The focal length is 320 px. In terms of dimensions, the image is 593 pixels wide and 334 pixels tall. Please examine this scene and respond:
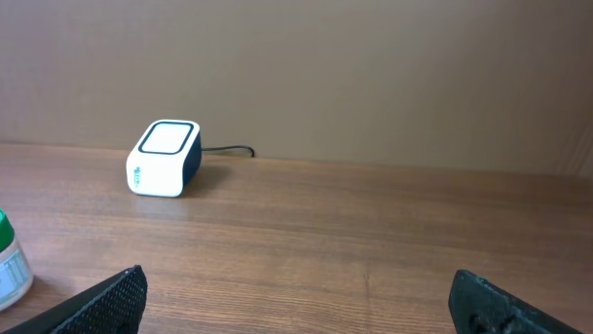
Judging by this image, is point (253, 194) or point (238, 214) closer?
point (238, 214)

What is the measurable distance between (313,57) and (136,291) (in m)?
0.531

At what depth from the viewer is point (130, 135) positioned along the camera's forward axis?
2.136 ft

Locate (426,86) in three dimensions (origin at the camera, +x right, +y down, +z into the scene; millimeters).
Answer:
(237, -147, 571)

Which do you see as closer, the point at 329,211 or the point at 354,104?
the point at 329,211

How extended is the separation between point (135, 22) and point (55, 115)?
0.271m

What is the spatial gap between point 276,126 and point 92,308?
0.562 m

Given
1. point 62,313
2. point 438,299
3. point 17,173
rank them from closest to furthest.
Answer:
point 62,313 < point 438,299 < point 17,173

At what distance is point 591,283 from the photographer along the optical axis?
0.360m

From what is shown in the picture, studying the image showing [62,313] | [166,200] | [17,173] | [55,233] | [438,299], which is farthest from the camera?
[17,173]

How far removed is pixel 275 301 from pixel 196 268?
102mm

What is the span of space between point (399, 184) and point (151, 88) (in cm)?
49.9

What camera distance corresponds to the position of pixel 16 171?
55.2 cm

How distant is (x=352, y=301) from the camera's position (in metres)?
0.322

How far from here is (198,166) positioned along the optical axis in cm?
55.0

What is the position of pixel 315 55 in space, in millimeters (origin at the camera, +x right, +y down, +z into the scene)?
(35, -198, 559)

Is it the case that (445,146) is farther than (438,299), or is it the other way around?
(445,146)

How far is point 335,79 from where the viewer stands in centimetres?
57.6

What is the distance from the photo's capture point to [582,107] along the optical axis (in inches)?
22.43

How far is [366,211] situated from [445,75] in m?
0.293

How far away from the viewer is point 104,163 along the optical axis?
59.9cm

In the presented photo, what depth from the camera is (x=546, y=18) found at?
512 mm

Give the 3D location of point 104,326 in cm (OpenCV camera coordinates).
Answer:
(-4.6, 3.9, 7.6)
